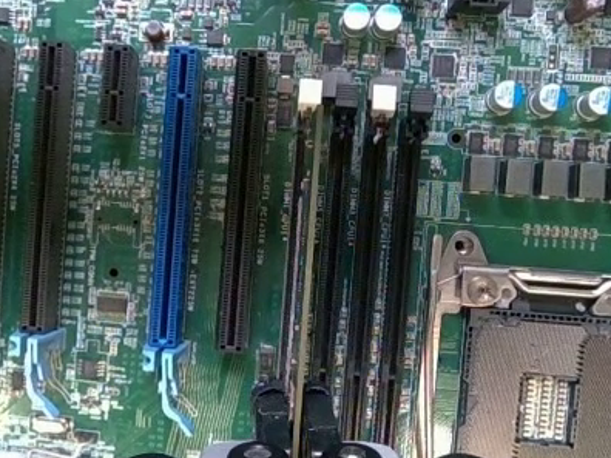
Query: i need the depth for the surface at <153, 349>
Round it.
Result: 0.18 m
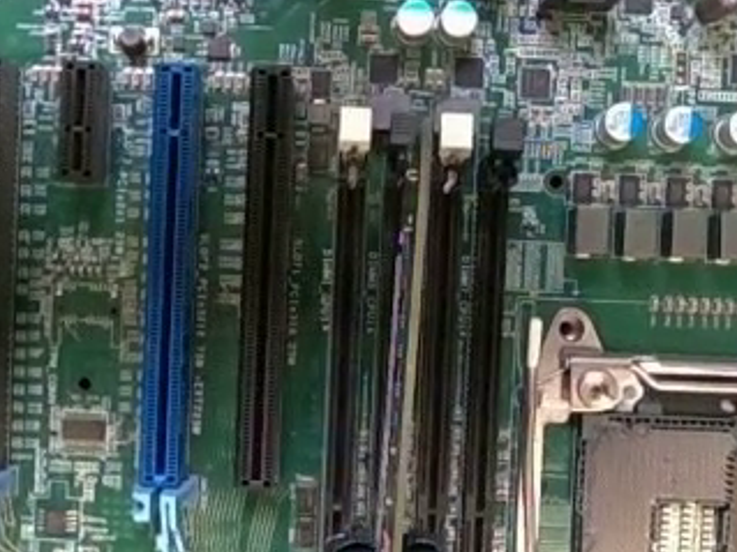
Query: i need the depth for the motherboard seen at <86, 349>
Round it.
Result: 0.20 m
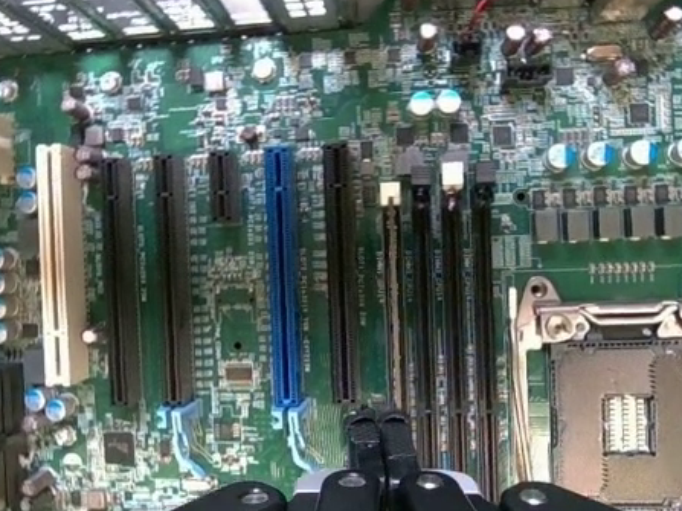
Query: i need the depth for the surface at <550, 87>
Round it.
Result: 0.21 m
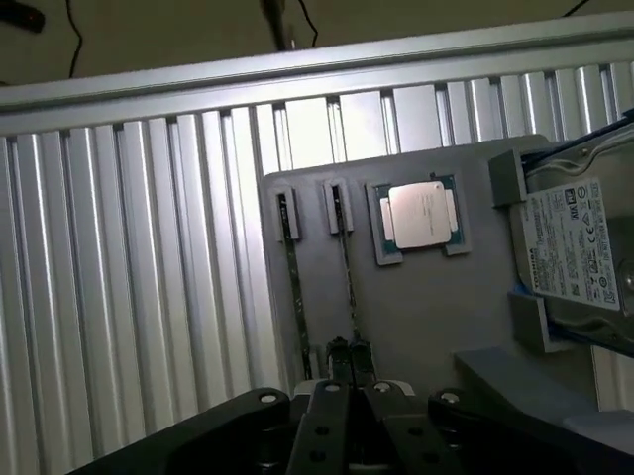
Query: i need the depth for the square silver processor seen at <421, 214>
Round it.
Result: 0.26 m
